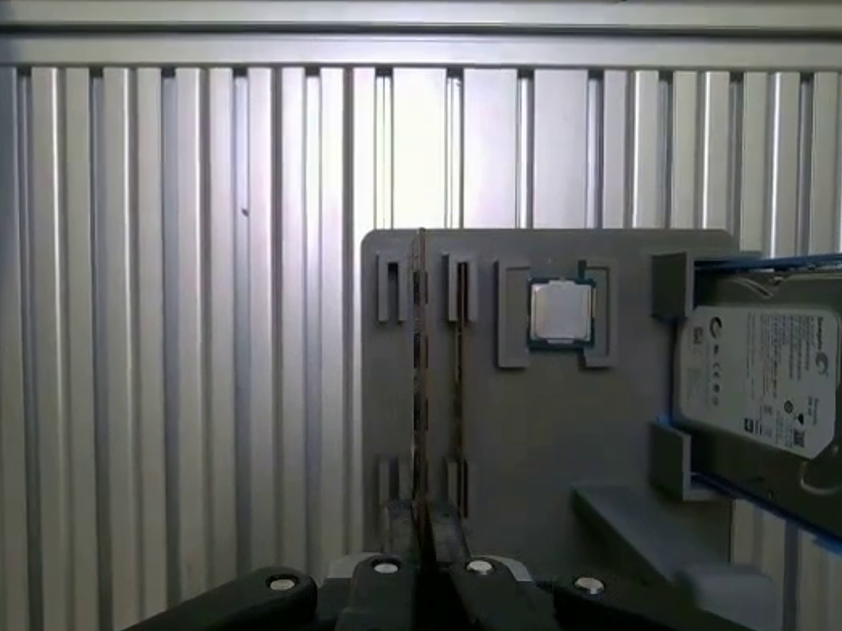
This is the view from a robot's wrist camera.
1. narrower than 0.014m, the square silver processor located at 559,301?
no
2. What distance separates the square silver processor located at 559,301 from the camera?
roughly 33.5cm
